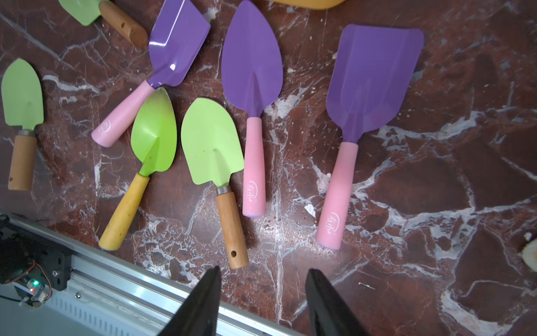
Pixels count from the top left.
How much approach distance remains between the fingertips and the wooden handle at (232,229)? 4.0 inches.
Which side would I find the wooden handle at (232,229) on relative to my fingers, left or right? Left.
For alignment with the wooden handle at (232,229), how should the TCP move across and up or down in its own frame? 1.4 inches left / 2.6 inches down.
